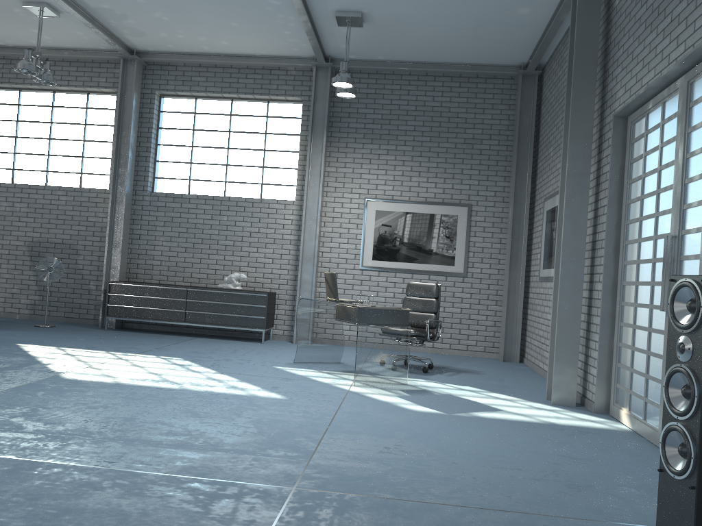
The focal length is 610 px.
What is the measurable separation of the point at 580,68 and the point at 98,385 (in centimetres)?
480

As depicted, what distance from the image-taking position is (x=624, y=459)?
3.66 m

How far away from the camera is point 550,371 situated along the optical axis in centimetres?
547

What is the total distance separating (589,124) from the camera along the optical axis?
530 centimetres

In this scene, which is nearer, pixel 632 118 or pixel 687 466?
pixel 687 466

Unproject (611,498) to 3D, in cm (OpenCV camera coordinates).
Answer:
(126, 114, 294)

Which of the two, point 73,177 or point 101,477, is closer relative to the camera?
point 101,477

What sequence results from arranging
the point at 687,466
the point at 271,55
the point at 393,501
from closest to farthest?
the point at 687,466, the point at 393,501, the point at 271,55

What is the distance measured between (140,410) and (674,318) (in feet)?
11.1

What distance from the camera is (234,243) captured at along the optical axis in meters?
8.77

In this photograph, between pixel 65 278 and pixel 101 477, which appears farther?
pixel 65 278

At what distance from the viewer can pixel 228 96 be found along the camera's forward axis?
29.3 ft

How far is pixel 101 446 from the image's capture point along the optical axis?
10.4 feet

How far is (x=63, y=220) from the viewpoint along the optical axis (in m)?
9.03

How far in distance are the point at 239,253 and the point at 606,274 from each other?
5256 mm

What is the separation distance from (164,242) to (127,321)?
1280 millimetres

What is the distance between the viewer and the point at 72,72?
9.08 meters

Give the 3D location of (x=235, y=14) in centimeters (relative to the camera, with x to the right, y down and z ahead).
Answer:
(-137, -297, 723)

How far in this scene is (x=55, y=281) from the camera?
901cm

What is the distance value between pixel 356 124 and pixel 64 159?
4504mm

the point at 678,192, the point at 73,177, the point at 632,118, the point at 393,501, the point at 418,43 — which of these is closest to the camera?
the point at 393,501

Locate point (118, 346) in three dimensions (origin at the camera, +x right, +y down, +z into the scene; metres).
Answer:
(-2.62, 0.95, 6.86)

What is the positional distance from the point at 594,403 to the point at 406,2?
4.53 meters
